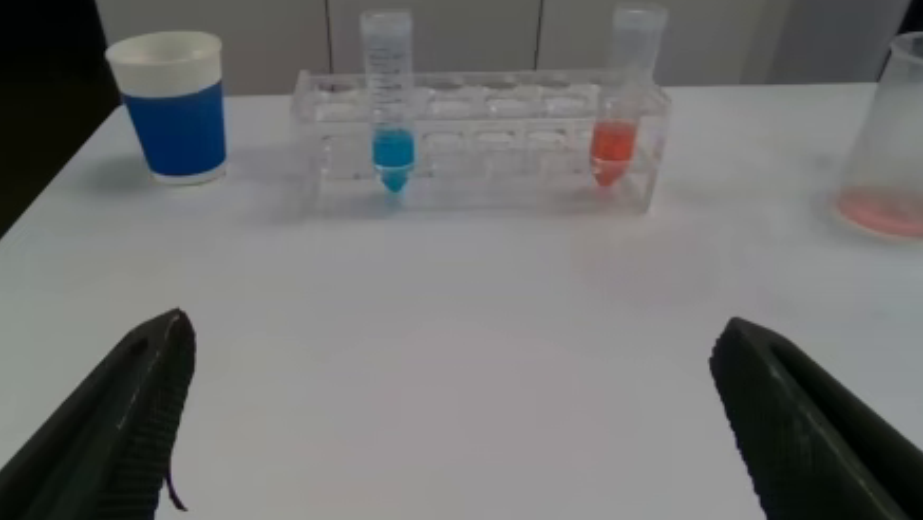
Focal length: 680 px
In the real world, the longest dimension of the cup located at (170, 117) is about 10.7 cm.
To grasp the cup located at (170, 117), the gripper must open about 6.3 cm.
